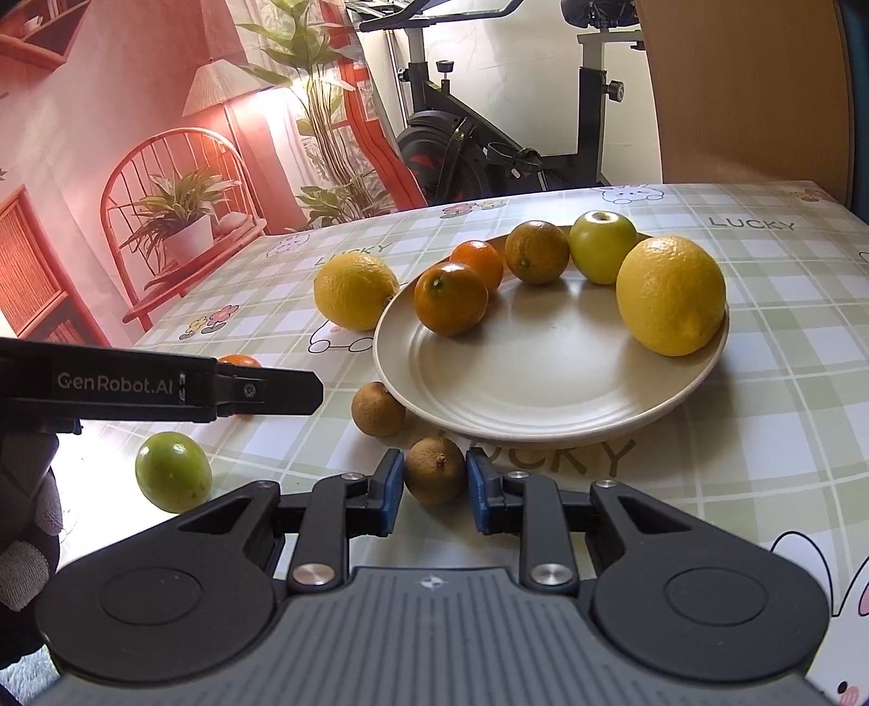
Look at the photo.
[request] Which horizontal direction does the green apple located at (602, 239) take toward the brown fruit located at (435, 476) in this image, right or left?
[reply] left
[request] For moving the green apple to the beige plate located at (553, 371), state the direction in the image: up or down.
[reply] down
[request] So if the beige plate located at (553, 371) were to go to where the small orange located at (451, 297) is, what's that move in the camera's left/right, up/down and forward/back? Report lengths in meters. Use signs: + is left and up and forward.
[reply] (0.051, 0.039, 0.019)
[request] I'm curious, is the small orange located at (451, 297) wider than 0.085 m? Reply YES or NO.
[reply] NO
[request] hey, quick one: if someone slid the brown fruit located at (435, 476) over to the green apple, would it be getting closer to the camera or farther from it?
[reply] farther
[request] Up or down in the image: which way must the small orange located at (451, 297) move to reach the brown fruit located at (435, 476)?
[reply] down
